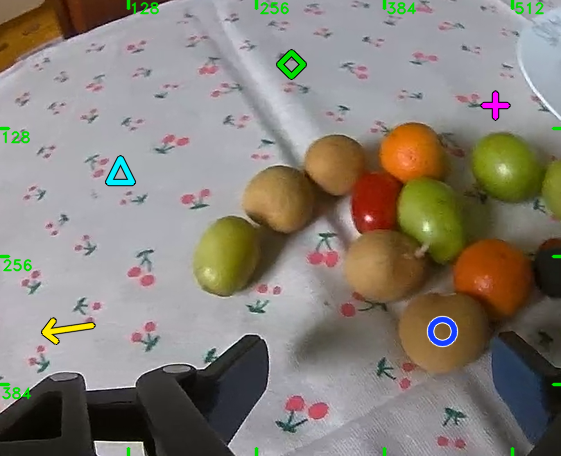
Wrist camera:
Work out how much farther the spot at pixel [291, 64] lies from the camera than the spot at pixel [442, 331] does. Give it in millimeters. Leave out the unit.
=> 140
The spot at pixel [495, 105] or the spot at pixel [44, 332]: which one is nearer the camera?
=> spot at pixel [44, 332]
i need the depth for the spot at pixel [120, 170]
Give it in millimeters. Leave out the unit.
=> 261
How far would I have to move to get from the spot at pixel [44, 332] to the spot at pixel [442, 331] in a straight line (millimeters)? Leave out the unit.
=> 161
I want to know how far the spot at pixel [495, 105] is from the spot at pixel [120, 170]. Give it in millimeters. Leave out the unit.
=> 205
